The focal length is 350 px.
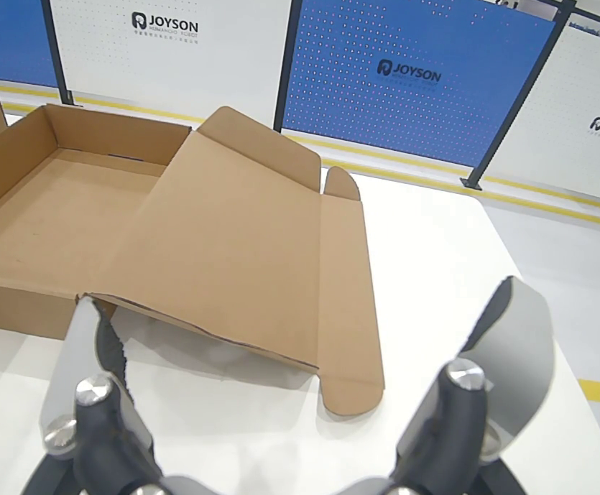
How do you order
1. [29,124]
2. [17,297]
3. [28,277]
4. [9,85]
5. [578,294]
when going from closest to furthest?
[17,297] < [28,277] < [29,124] < [578,294] < [9,85]

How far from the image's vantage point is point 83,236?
15.08 inches

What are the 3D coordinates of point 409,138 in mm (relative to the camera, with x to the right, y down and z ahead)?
(759, -745, 2474)

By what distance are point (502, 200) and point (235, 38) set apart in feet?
6.69

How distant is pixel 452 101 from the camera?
7.523ft

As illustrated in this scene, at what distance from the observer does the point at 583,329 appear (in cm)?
160.4

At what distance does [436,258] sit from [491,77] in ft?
7.26

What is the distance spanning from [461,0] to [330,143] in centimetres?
105.5

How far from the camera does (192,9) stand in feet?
6.71

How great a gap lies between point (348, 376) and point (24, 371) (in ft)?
0.92

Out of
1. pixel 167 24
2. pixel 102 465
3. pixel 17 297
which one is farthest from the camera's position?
pixel 167 24

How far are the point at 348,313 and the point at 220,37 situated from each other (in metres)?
2.27

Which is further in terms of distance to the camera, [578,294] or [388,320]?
[578,294]

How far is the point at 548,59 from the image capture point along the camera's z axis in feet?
6.83

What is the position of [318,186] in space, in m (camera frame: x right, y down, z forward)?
(0.029, -0.090, 0.530)

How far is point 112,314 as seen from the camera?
31.2 cm

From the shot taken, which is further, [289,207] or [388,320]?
[289,207]

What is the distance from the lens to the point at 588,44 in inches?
79.16

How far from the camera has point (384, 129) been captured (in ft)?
8.03

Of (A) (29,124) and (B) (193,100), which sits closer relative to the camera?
(A) (29,124)

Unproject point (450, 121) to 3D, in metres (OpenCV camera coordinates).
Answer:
(0.993, -0.826, 2.371)

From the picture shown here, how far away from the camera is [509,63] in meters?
2.12

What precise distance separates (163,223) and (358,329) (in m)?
0.22
